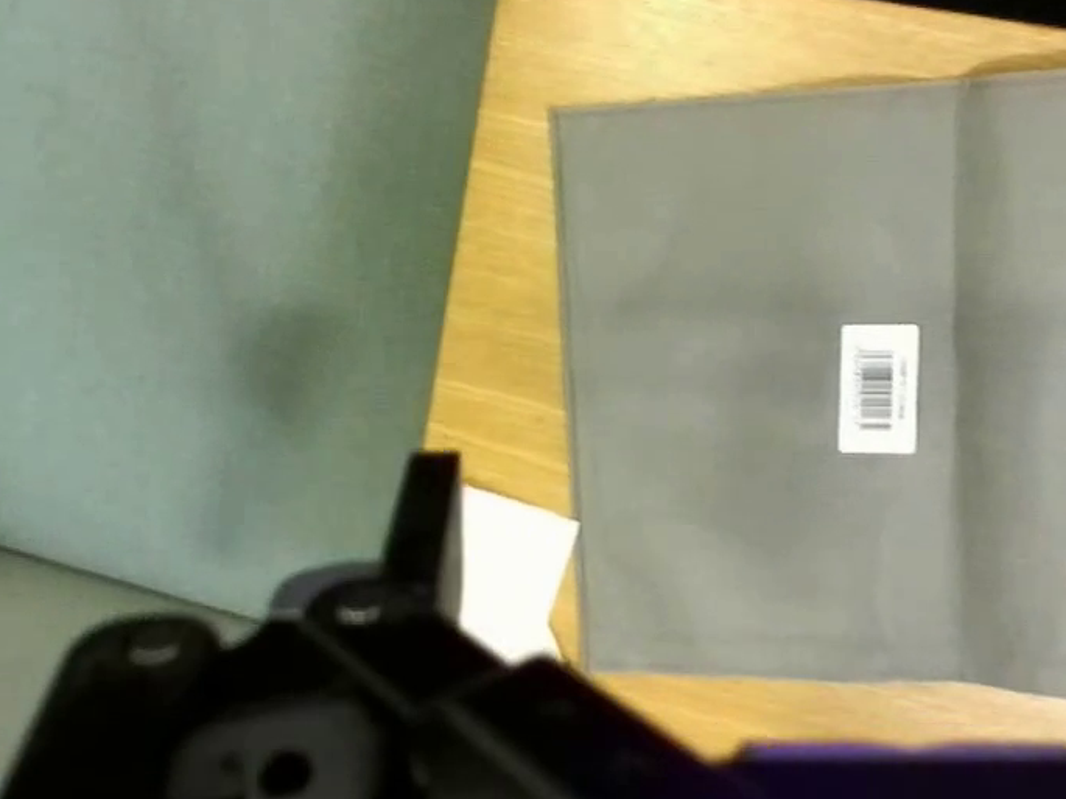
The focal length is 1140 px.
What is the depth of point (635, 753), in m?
0.088
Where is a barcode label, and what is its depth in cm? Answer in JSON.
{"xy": [878, 388], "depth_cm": 49.7}
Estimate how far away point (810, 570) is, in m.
0.518
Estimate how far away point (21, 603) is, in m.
0.949
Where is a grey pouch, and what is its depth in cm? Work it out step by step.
Pixel: (1041, 316)
Edges: (984, 78), (1026, 692)
Size in pixels = √((1026 − 984)² + (692 − 78)²) = 615 px
True size ≈ 26.8 cm
Depth = focal length × true size / size in pixels = 1140 × 26.8 / 615 = 49.7 cm
